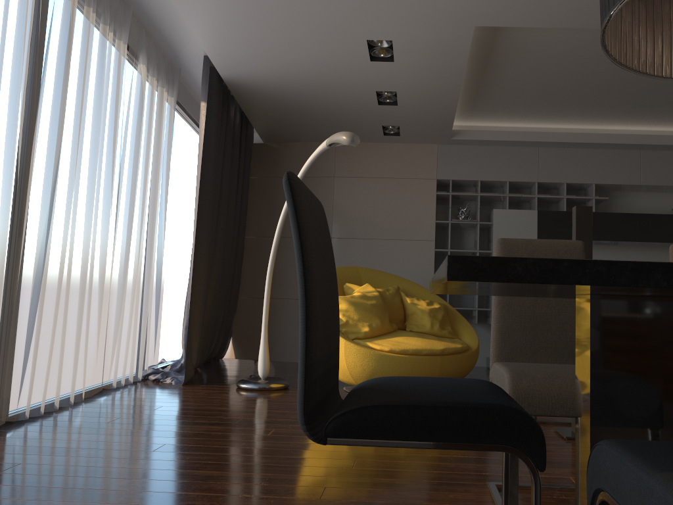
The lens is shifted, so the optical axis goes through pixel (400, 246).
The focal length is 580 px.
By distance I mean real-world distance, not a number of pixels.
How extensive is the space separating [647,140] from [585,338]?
5.59 metres

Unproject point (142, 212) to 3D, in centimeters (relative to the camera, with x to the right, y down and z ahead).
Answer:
(-197, -26, 442)

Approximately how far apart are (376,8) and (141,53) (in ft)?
6.38

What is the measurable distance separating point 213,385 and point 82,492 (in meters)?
2.56

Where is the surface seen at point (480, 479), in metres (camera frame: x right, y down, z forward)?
(0.32, 0.93, 2.31)

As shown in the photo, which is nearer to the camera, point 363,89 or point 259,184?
point 363,89

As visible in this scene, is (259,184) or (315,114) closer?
(315,114)

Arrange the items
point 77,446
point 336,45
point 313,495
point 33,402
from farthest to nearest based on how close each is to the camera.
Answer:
point 336,45 → point 33,402 → point 77,446 → point 313,495

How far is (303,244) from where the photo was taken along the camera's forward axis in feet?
4.00

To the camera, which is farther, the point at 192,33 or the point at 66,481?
the point at 192,33

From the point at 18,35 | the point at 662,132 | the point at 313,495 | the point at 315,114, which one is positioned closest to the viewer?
the point at 313,495

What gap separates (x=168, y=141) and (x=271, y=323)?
2.41m

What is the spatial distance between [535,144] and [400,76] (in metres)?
2.37

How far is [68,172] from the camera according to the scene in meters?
3.32

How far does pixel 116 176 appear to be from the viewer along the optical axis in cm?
400

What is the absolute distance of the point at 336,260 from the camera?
6448 millimetres

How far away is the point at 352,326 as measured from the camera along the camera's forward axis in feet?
14.1

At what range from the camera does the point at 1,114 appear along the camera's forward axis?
2.73 m

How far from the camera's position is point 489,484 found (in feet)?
7.16

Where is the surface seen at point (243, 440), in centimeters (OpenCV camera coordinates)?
(-76, 94, 281)

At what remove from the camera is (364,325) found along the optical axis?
14.1 ft

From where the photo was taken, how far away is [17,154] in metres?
2.83

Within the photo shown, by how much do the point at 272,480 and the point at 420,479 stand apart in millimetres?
573
